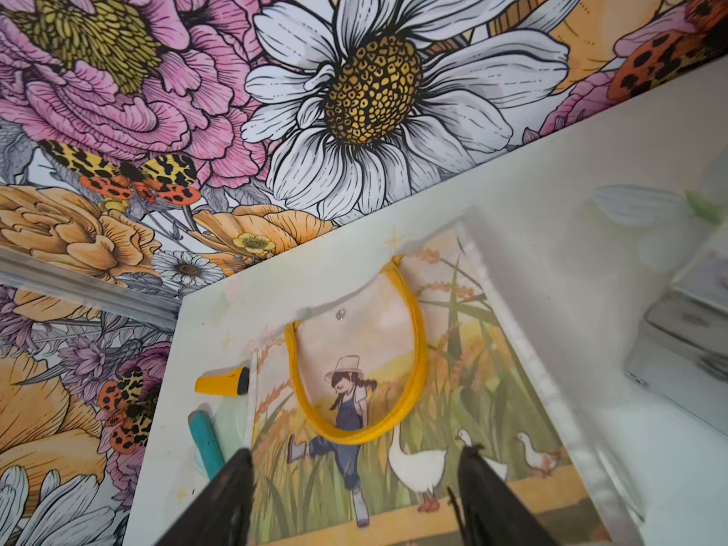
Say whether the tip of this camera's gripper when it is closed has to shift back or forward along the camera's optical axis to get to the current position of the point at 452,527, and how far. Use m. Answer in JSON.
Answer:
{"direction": "forward", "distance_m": 0.103}

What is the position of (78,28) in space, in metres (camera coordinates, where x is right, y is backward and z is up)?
(-0.222, -0.237, 0.177)

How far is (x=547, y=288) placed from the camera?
10.68 inches

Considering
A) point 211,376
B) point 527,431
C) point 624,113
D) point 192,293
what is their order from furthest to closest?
point 192,293
point 211,376
point 624,113
point 527,431

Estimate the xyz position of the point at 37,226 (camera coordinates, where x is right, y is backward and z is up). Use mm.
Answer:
(-476, -431, 64)

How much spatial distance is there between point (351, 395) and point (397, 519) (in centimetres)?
10.6

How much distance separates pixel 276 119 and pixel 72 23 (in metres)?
0.159

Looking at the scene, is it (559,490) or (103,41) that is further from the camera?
(103,41)

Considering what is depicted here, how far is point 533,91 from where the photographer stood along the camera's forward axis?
0.972 feet

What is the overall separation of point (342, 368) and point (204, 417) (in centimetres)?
27.7

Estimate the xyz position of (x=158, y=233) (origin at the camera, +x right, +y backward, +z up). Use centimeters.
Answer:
(-31.5, -45.9, 5.6)

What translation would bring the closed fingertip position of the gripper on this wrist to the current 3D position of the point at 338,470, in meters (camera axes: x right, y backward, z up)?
(-0.020, -0.167, -0.107)

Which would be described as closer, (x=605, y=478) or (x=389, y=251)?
(x=605, y=478)

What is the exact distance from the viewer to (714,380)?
0.404 feet

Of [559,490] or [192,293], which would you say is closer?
[559,490]

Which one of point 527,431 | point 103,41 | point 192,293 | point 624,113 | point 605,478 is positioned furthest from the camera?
point 192,293

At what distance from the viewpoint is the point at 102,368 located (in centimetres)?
54.8

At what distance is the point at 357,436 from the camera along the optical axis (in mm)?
254

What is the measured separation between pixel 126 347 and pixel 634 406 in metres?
0.759

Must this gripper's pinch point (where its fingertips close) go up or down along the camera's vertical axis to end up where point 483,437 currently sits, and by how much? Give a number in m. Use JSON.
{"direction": "down", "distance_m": 0.054}

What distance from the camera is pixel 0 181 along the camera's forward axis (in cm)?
35.8

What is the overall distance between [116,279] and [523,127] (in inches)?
27.64

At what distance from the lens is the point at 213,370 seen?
0.494 m

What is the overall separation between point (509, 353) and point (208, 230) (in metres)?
0.425

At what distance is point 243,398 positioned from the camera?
1.396ft

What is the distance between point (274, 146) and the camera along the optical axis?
334 millimetres

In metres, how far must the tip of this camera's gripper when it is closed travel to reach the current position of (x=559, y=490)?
0.154
